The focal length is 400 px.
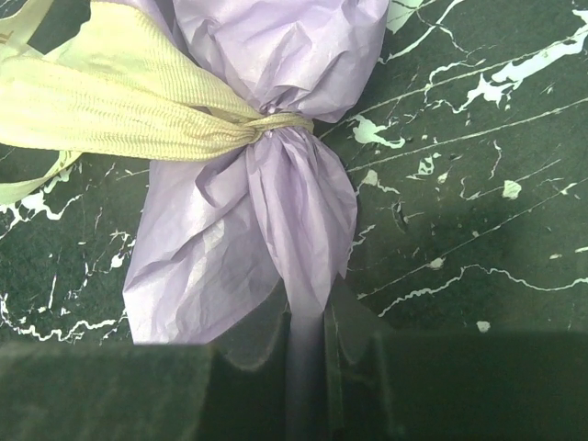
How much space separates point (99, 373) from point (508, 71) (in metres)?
0.151

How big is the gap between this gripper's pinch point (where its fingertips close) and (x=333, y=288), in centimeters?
3.6

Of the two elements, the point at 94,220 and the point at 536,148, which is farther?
the point at 94,220

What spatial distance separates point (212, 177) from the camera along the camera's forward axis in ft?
0.414

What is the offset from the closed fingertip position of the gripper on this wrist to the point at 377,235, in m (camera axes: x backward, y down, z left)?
(0.000, -0.013, -0.031)

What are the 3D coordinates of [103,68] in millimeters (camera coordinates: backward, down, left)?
(-116, -43, 54)

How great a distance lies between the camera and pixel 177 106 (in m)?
0.115

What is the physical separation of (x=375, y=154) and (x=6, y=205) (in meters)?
0.201

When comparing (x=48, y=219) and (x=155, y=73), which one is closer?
(x=155, y=73)

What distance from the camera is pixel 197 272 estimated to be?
0.429 feet

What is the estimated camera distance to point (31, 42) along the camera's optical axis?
0.220 meters

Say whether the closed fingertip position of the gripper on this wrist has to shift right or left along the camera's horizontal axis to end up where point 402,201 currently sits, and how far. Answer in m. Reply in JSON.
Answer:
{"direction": "right", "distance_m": 0.040}

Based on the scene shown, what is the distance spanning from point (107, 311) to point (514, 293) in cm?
17.8

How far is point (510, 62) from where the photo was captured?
135 millimetres

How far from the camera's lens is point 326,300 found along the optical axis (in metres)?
0.106

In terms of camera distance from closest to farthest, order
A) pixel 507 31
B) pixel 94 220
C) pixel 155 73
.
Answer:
pixel 155 73
pixel 507 31
pixel 94 220

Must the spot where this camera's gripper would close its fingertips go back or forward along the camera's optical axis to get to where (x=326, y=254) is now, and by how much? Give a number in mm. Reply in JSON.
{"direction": "back", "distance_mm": 38}

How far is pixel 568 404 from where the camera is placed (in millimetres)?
29

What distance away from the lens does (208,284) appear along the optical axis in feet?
0.435

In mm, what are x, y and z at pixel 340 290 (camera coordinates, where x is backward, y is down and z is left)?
(-113, 20, -13)

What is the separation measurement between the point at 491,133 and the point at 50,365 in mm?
143

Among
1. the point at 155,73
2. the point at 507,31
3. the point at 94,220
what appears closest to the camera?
the point at 155,73

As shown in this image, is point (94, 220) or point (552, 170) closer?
point (552, 170)

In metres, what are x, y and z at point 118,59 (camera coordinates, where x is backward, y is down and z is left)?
(-0.116, -0.046, 0.050)

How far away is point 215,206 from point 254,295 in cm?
3.7

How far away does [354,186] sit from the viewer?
0.153m
